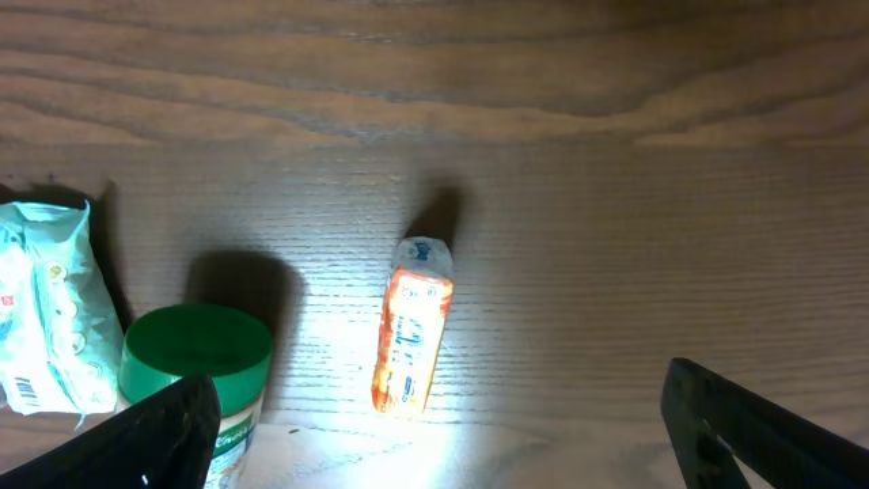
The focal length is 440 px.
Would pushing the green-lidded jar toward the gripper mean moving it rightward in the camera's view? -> yes
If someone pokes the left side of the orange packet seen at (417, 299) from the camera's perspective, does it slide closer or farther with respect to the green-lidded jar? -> farther
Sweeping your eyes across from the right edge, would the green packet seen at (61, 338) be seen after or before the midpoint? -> after
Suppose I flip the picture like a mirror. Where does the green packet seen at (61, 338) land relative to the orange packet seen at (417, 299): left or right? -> right
